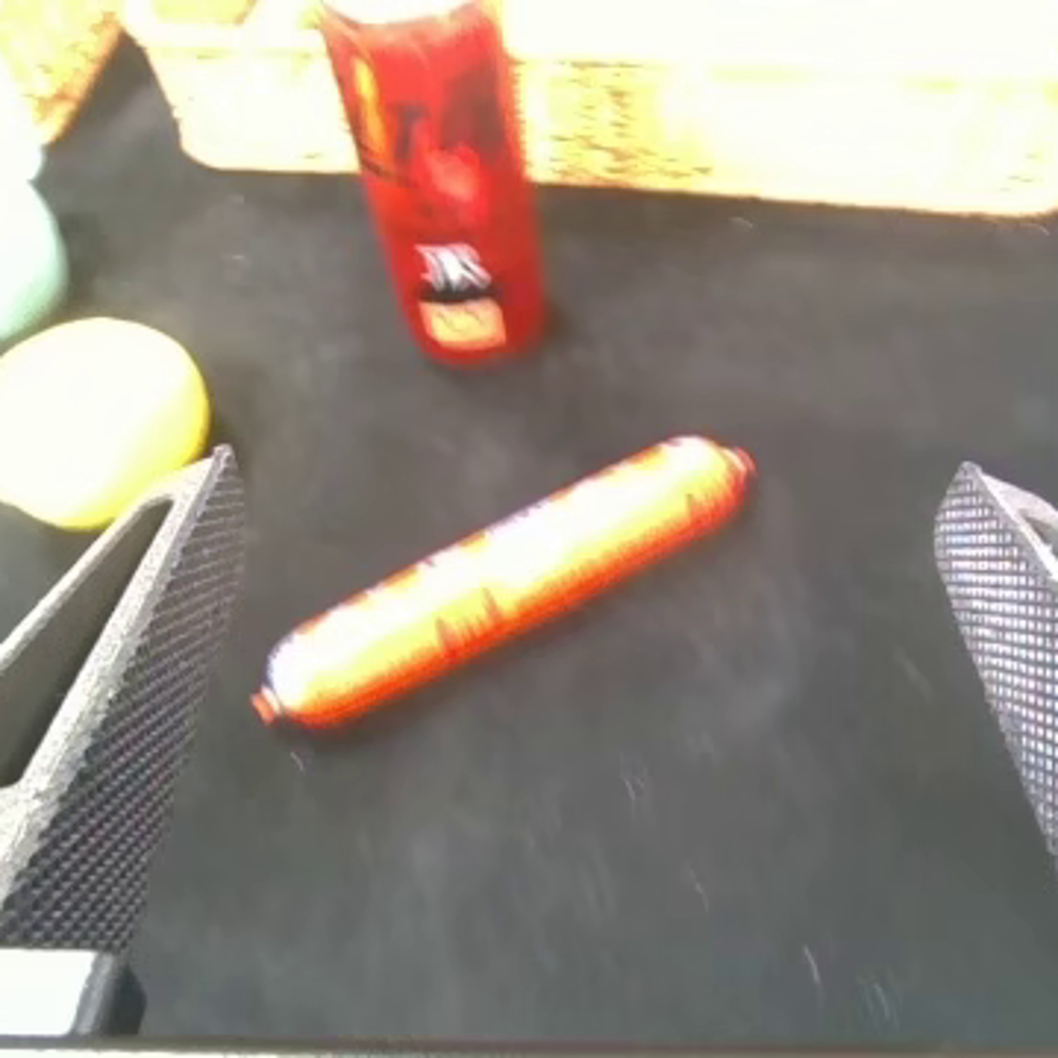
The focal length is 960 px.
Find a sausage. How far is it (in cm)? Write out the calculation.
Location: (504, 577)
Edges: (477, 534), (527, 630)
Span in the image = √((527 - 477)² + (630 - 534)²) = 108 px
Real span ≈ 3.5 cm
Depth = focal length · real span / span in the image = 960 · 3.5 / 108 = 31.1 cm
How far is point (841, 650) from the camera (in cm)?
29.3
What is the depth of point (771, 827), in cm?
27.1
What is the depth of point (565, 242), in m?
0.400
